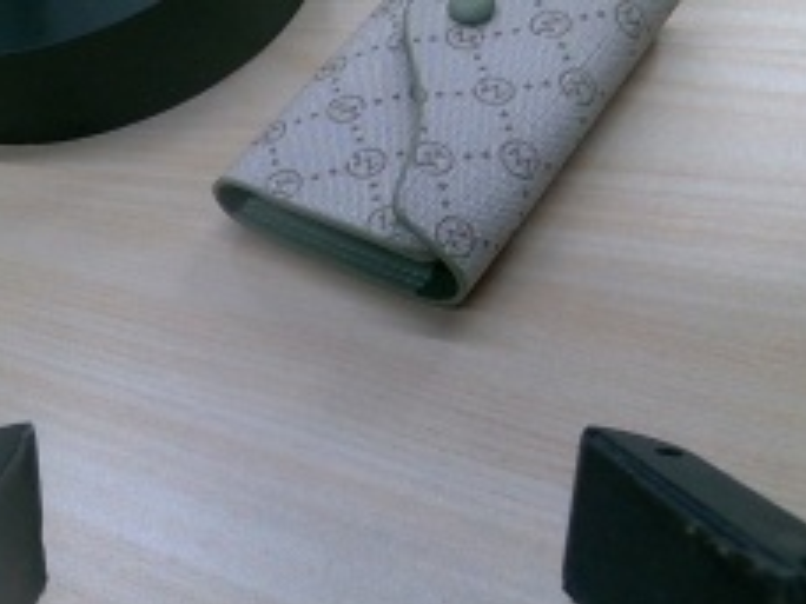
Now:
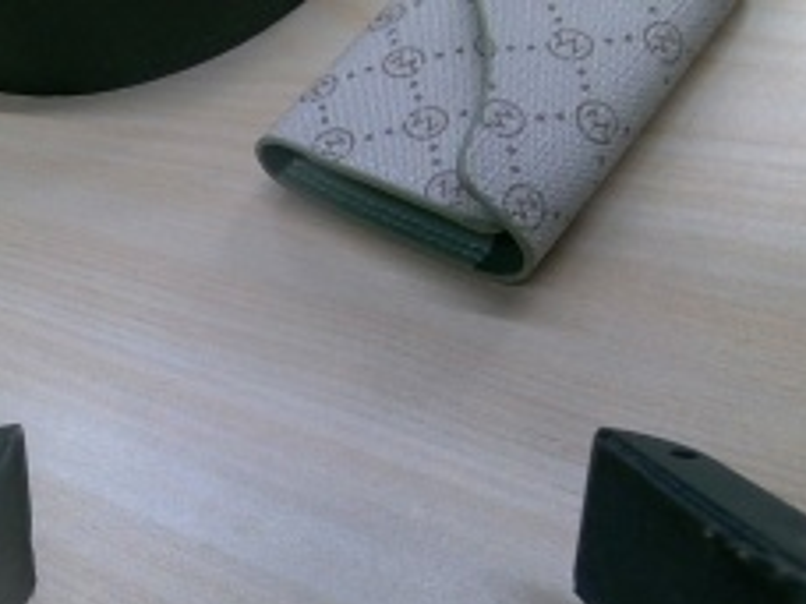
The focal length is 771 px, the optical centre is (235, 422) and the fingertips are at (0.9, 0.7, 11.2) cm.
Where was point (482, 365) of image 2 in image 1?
[425, 383]
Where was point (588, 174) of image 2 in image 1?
[513, 206]
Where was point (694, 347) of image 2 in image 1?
[616, 361]
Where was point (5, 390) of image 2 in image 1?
out of view
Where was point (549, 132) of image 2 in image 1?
[476, 169]
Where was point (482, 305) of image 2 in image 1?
[423, 328]
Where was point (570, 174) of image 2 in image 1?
[497, 207]
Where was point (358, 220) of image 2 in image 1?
[309, 253]
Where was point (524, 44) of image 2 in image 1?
[453, 90]
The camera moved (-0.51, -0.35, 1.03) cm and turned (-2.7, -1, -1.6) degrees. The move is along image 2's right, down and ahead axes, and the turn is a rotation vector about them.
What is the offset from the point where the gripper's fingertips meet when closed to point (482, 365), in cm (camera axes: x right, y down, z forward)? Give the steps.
In image 1: (425, 383)
Lens distortion: small
Without the rotation = (425, 383) rotated by (2.7, 1, 1.6) degrees = (442, 352)
Shift in x = 442 - 482 = -40 px
Pixels from centre = 442 - 235 = 207 px
Depth = (focal length · move right - pixels from centre · move ahead) / shift = (771 · (-0.51) - 207 · 1.03) / (-40) = (-393.21 - 213.21) / (-40) = -606.42 / (-40) = 15.2 cm
Right of the camera = (x - centre x) · depth / focal length = (482 - 235) · 15.2 / 771 = 4.9 cm
Down from the camera = (y - centre y) · depth / focal length = (365 - 422) · 15.2 / 771 = -1.1 cm
Offset = (right, down, depth) - fingertips = (4.9, -1.1, 15.2) - (0.9, 0.7, 11.2) = (4.0, -1.8, 4.0) cm
Between the fingers? no
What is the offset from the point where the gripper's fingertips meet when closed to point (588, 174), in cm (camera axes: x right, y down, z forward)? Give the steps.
In image 1: (513, 206)
Lens distortion: small
Without the rotation = (513, 206) rotated by (2.7, 1, 1.6) degrees = (539, 173)
Shift in x = 539 - 588 = -49 px
Pixels from centre = 539 - 235 = 304 px
Depth = (focal length · move right - pixels from centre · move ahead) / shift = (771 · (-0.51) - 304 · 1.03) / (-49) = (-393.21 - 313.12) / (-49) = -706.33 / (-49) = 14.4 cm
Right of the camera = (x - centre x) · depth / focal length = (588 - 235) · 14.4 / 771 = 6.6 cm
Down from the camera = (y - centre y) · depth / focal length = (174 - 422) · 14.4 / 771 = -4.6 cm
Offset = (right, down, depth) - fingertips = (6.6, -4.6, 14.4) - (0.9, 0.7, 11.2) = (5.7, -5.3, 3.2) cm
Between the fingers? no
